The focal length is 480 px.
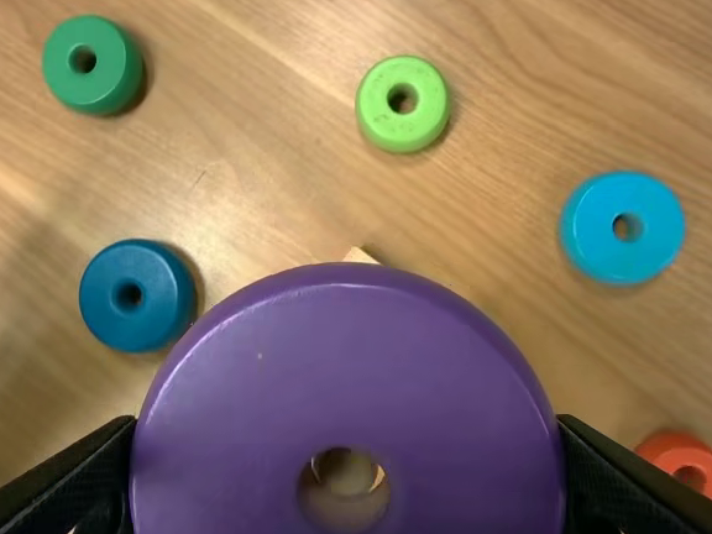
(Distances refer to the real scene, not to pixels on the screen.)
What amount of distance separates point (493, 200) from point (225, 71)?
180 millimetres

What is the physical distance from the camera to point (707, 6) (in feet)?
0.895

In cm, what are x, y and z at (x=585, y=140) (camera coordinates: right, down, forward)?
(13.1, -7.3, 27.7)

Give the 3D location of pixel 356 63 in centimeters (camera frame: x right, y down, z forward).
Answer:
(0.0, -12.1, 28.6)

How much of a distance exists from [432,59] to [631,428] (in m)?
0.242

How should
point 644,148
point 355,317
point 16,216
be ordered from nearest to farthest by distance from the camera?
point 355,317, point 644,148, point 16,216

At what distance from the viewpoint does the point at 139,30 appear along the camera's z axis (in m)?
0.294

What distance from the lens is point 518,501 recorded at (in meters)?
0.076

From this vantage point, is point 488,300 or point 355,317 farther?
point 488,300

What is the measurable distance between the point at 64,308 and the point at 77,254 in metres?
0.035

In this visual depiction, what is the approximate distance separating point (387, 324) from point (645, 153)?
263 millimetres

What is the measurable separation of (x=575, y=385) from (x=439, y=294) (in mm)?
234

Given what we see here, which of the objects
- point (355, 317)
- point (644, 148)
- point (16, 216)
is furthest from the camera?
point (16, 216)

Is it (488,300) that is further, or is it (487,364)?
(488,300)

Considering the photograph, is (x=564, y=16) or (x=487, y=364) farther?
(x=564, y=16)

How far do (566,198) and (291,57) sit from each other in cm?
18.3

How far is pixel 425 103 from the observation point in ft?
0.865

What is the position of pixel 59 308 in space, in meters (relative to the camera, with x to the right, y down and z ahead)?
(-0.187, 0.026, 0.296)

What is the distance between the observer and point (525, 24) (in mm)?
279

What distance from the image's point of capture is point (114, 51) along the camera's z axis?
0.274 meters

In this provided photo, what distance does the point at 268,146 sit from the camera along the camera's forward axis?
289 mm

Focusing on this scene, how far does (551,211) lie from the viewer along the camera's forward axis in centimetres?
27.8

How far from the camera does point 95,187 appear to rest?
0.295m
